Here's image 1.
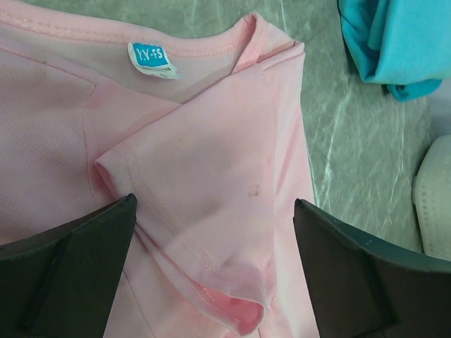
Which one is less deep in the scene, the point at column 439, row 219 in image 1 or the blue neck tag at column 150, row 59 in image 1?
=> The blue neck tag at column 150, row 59 in image 1.
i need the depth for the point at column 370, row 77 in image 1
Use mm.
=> Roughly 286 mm.
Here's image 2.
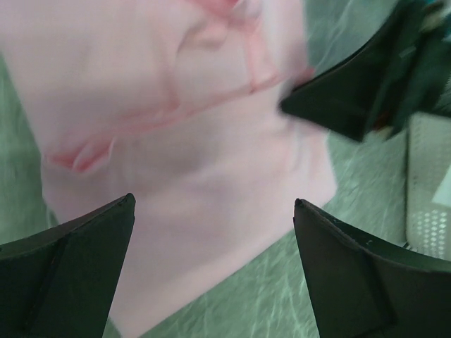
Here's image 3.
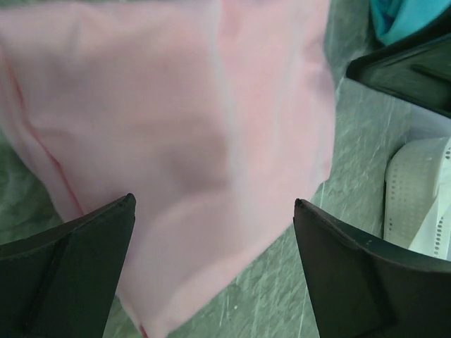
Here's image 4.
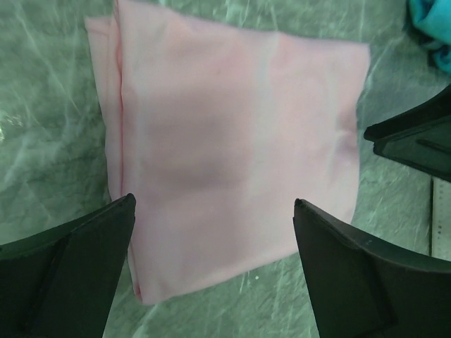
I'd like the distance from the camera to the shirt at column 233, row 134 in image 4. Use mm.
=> Roughly 229 mm.
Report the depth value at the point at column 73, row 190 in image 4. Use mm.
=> Roughly 180 mm.
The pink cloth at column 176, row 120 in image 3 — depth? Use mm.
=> Roughly 188 mm.
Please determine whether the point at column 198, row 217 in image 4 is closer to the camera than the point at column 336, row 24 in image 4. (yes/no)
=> Yes.
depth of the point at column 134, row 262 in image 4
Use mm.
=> Roughly 197 mm.
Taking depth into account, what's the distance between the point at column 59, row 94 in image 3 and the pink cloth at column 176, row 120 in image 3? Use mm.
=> Roughly 70 mm.
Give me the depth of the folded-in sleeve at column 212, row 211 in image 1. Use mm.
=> Roughly 184 mm.
